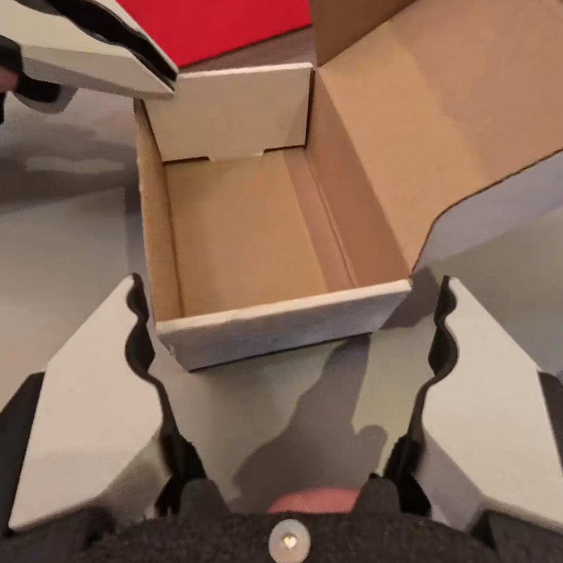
Please compute the straight-line distance between the point at (129, 456) and the point at (87, 341).
A: 72 millimetres
B: 124 millimetres
C: 42 millimetres
C: 42 millimetres
Depth of the point at (87, 341) from the viewer?
A: 94 millimetres
B: 135 millimetres
A: 94 millimetres
Checking: how far is the point at (401, 253) from my camera right now?
A: 150 millimetres
B: 300 millimetres
C: 603 millimetres
A: 150 millimetres
Give me the depth of the point at (196, 158).
A: 237 millimetres
B: 453 millimetres
A: 237 millimetres
